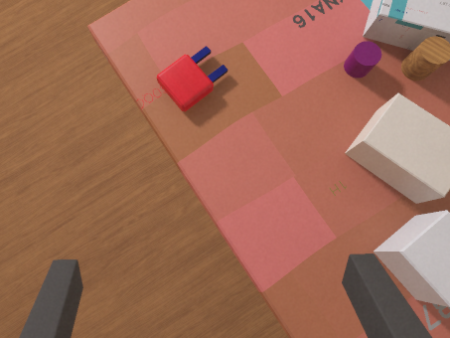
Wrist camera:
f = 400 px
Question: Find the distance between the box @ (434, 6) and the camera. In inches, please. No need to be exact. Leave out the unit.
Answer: 12

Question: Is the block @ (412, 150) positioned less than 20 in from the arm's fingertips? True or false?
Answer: true

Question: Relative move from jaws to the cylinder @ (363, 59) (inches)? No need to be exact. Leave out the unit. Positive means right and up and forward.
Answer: (5, 0, 8)

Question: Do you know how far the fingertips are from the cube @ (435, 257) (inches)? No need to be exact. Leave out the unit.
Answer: 8

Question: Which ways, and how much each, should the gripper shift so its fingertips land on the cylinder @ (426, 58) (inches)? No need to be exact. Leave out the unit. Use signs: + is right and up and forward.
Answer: (7, 0, 8)

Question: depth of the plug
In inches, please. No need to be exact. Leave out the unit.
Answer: 13

